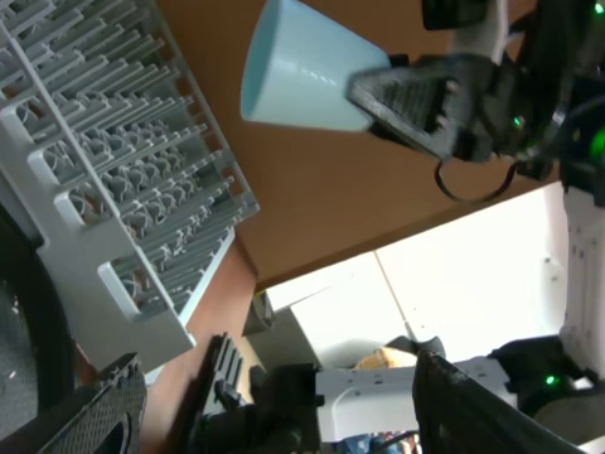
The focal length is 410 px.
Query: Quick sanity check: the point at (439, 404) more than 20 centimeters out from the camera?
Result: no
Query: Determine the distance from the point at (439, 404) to the point at (528, 27). Use centimeters.
Result: 32.8 centimeters
Query: Tell me the distance from the camera to the point at (83, 221). Use centimeters.
Result: 34.8 centimeters
